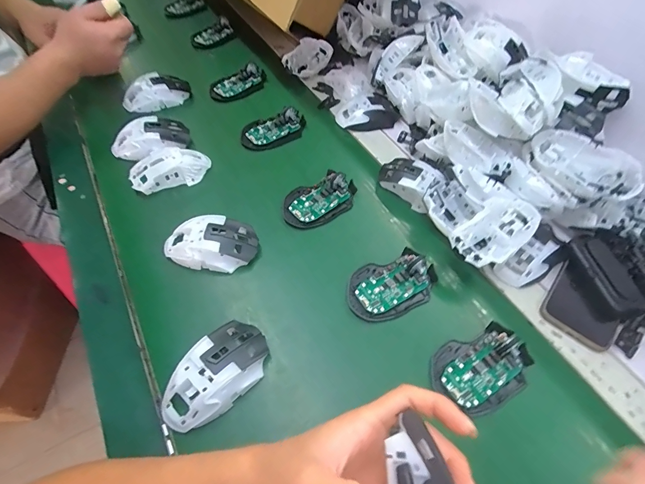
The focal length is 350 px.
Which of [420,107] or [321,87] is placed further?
[321,87]

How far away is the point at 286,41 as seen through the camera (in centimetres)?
75.3

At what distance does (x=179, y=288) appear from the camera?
520 millimetres

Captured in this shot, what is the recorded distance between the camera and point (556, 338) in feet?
1.345

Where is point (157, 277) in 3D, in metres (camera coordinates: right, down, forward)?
(-0.244, 0.052, 0.525)

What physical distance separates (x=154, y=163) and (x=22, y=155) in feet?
0.915

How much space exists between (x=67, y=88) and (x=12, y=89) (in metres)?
0.077

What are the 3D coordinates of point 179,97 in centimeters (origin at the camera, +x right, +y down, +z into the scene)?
(-25.6, -25.9, 63.7)

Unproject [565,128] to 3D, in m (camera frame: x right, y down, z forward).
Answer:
(0.336, -0.157, 0.492)

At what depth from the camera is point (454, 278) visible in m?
0.484

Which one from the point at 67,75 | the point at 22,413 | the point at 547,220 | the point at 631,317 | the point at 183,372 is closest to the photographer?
the point at 183,372

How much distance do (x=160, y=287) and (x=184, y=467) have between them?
0.315 metres

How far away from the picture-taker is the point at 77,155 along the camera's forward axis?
1.839ft

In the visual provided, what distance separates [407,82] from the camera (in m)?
0.609

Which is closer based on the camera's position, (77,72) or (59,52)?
(59,52)

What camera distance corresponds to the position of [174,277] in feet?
1.710

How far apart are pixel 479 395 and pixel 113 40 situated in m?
0.707

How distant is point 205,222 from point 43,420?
3.462 ft

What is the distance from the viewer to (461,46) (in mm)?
588

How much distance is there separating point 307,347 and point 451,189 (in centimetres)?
29.0

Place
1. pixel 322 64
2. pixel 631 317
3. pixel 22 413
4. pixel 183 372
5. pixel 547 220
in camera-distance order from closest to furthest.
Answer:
pixel 183 372, pixel 631 317, pixel 547 220, pixel 322 64, pixel 22 413

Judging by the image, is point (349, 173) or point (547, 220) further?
point (349, 173)

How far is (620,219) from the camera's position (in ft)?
1.515
